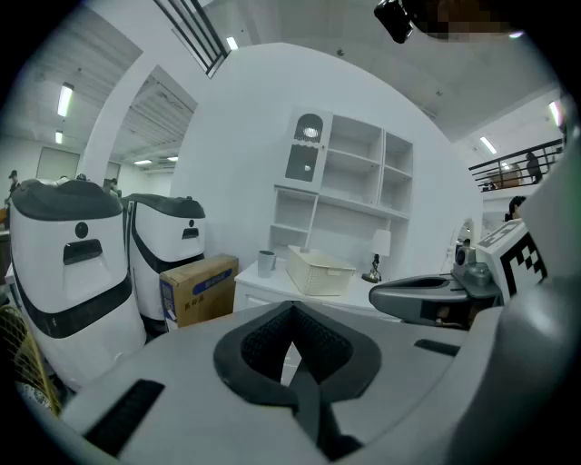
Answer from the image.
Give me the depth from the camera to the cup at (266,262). around 24.4 in
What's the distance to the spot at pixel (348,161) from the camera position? around 35.2 in
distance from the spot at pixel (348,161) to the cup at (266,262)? around 35.5 in
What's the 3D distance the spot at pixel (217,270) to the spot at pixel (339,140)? around 55.3 in
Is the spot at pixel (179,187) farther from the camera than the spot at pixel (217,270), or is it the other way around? the spot at pixel (179,187)
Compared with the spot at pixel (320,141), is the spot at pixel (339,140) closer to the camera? nope
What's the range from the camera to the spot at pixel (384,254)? around 33.0 in
